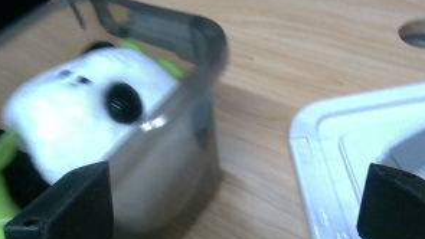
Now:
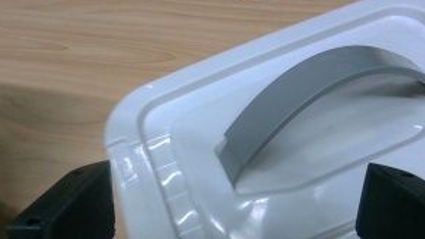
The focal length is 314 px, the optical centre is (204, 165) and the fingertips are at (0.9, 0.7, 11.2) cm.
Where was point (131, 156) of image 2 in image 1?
[310, 149]
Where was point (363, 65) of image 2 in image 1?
out of view
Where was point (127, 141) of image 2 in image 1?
[308, 139]
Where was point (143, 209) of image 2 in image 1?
[317, 187]
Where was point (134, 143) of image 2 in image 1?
[313, 141]
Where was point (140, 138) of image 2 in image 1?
[317, 139]
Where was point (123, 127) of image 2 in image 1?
[304, 128]
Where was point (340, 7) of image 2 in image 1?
out of view
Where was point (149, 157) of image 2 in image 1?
[322, 154]
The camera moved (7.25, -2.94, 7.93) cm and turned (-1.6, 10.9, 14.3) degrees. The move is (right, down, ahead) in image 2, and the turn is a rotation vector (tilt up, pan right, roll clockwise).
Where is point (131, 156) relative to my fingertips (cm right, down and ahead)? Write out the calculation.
Match in image 1: (310, 149)
Lens distortion: small
Without the rotation = (310, 149) rotated by (1.6, -10.9, -14.3) degrees = (240, 124)
Parallax in x = 240 - 131 = 109 px
Pixels from centre = 240 - 204 = 36 px
Depth = (focal length * move right - pixels from centre * move ahead) / parallax = (314 * 7.25 - 36 * 7.93) / 109 = (2276.5 - 285.48) / 109 = 1991.02 / 109 = 18.3 cm
Right of the camera = (x - centre x) * depth / focal length = (131 - 204) * 18.3 / 314 = -4.3 cm
Down from the camera = (y - centre y) * depth / focal length = (156 - 165) * 18.3 / 314 = -0.5 cm
Offset = (right, down, depth) - fingertips = (-4.3, -0.5, 18.3) - (0.9, 0.7, 11.2) = (-5.2, -1.2, 7.1) cm
If I closed now, would that point be between the fingertips? no
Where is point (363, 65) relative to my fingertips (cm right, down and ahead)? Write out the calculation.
Match in image 1: out of view, so can't triangulate
Depth by eye ≈ 13.9 cm
Right of the camera = (x - centre x) * depth / focal length = (363 - 204) * 13.9 / 314 = 7.0 cm
Down from the camera = (y - centre y) * depth / focal length = (65 - 165) * 13.9 / 314 = -4.4 cm
Offset = (right, down, depth) - fingertips = (7.0, -4.4, 13.9) - (0.9, 0.7, 11.2) = (6.1, -5.1, 2.7) cm
If I closed now, would that point be between the fingertips? no
